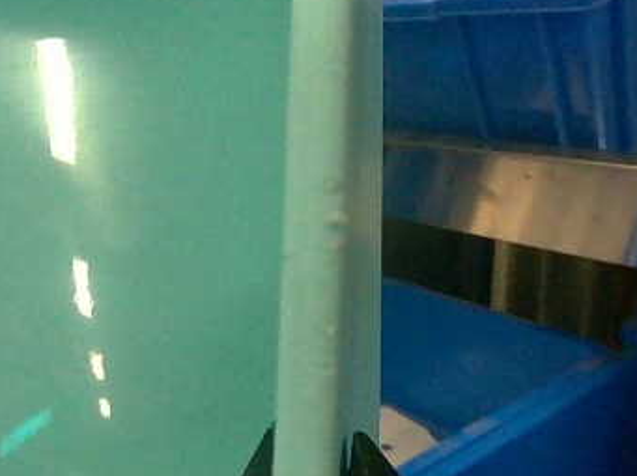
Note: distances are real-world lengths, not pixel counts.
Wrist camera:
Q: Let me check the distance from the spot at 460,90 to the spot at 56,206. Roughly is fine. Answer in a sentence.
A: As the crow flies, the spot at 460,90 to the spot at 56,206 is 48 centimetres.
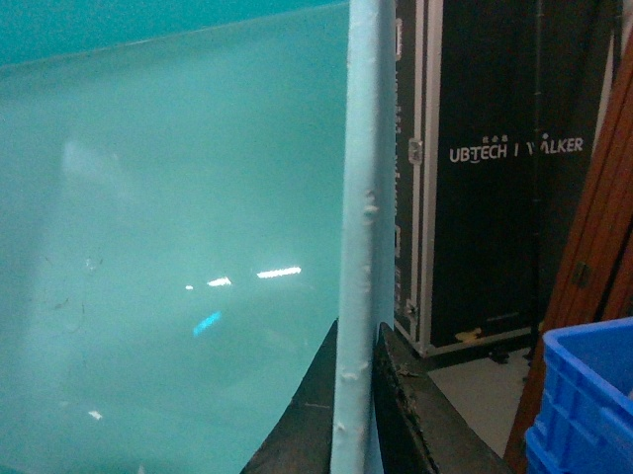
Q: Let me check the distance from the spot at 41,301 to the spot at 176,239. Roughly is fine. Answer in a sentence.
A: As the crow flies, the spot at 41,301 to the spot at 176,239 is 7 centimetres.
